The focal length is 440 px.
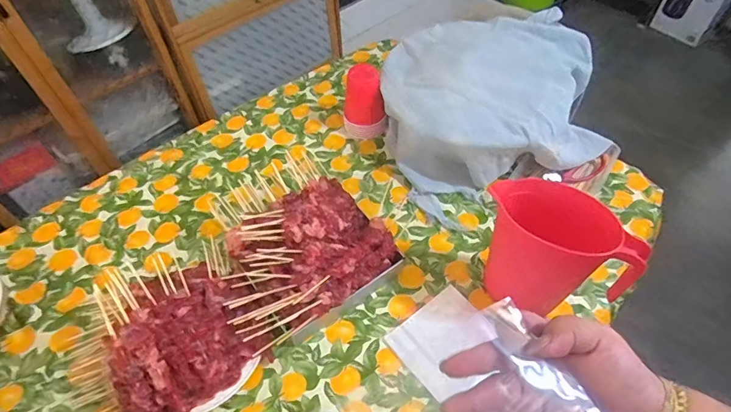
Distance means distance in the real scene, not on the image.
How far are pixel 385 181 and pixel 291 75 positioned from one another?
0.755 m

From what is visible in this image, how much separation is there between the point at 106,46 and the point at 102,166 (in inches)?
12.66

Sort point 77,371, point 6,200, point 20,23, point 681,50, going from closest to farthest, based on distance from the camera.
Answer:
point 77,371 → point 20,23 → point 6,200 → point 681,50

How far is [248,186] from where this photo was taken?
915 mm

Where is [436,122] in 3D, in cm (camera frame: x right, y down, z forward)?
(13.4, -15.6, 81.9)

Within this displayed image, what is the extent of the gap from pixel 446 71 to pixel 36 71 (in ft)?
2.975

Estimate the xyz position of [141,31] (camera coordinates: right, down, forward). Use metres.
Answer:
(-0.562, -0.436, 1.091)

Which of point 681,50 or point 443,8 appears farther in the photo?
point 681,50

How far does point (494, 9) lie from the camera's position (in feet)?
5.470

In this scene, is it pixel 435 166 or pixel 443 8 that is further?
pixel 443 8

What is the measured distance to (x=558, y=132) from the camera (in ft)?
2.687

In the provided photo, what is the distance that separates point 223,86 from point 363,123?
582mm

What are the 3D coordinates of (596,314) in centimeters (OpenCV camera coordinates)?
(38.5, 18.0, 72.5)

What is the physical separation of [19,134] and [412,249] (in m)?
0.996

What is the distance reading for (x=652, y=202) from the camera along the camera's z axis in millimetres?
853

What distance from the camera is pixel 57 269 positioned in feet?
2.597

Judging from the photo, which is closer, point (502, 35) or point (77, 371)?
point (77, 371)

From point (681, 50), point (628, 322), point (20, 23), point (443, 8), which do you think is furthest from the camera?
point (681, 50)

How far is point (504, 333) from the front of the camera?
33.9 centimetres

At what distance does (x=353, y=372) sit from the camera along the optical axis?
0.680 m

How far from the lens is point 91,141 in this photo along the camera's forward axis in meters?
1.144

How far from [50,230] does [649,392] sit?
97.3 cm

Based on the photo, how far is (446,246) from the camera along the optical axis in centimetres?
81.6
